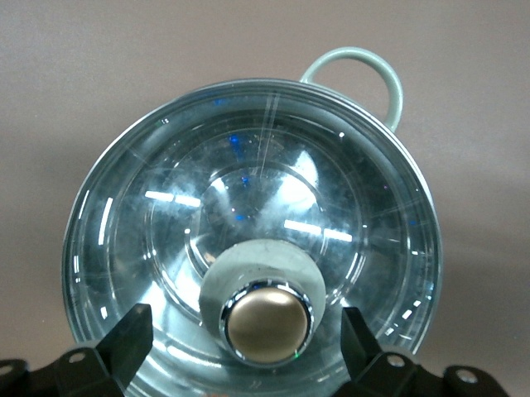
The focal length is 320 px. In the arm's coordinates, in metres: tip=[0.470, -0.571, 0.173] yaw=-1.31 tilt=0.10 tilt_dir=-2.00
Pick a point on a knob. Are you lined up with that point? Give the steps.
Knob: pixel (267, 322)
Where the gripper would land: (247, 323)
Error right in the image ~ 0.008 m
Error up in the image ~ 0.012 m
Image right, in the arm's axes = (cos(yaw), sin(yaw)) = (cos(-1.31), sin(-1.31)) = (0.258, -0.966)
Image up, in the arm's axes = (-sin(yaw), cos(yaw)) = (0.966, 0.258)
Move = error right * image right + error up * image up = 0.008 * (0.258, -0.966) + 0.012 * (0.966, 0.258) = (0.014, -0.005) m
Target = tip + move = (0.470, -0.571) + (0.014, -0.005) = (0.484, -0.576) m
Length of the move = sqrt(0.014**2 + (-0.005)**2) = 0.015 m
Lined up (within 0.02 m)? 0.015 < 0.02, so yes
